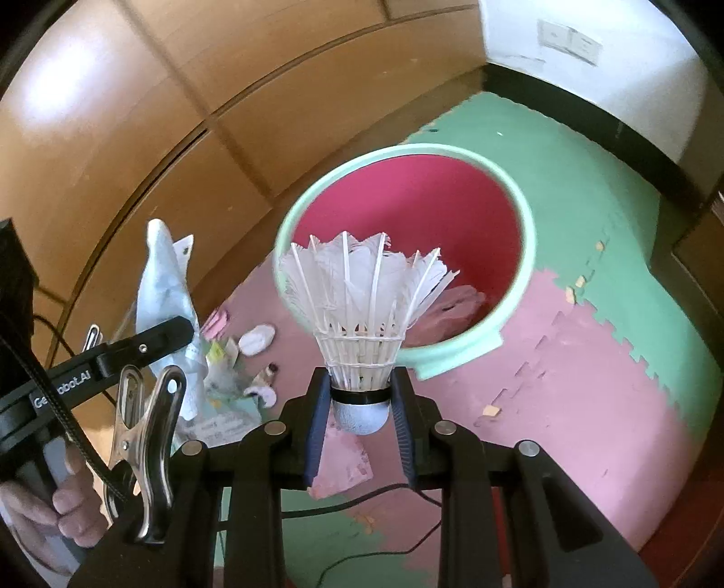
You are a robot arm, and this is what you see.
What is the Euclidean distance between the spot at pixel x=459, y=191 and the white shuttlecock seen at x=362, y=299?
I'd say 26.1 centimetres.
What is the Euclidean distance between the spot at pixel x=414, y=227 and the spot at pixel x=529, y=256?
I'd say 22.5 centimetres.
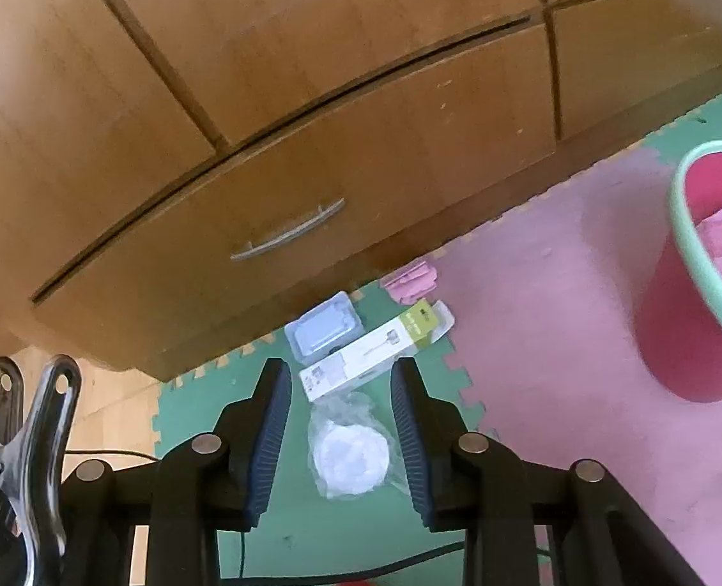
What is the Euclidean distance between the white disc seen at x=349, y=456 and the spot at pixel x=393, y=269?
I'd say 31.1 centimetres.
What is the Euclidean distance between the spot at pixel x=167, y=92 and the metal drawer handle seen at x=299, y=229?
I'd say 22.2 centimetres.
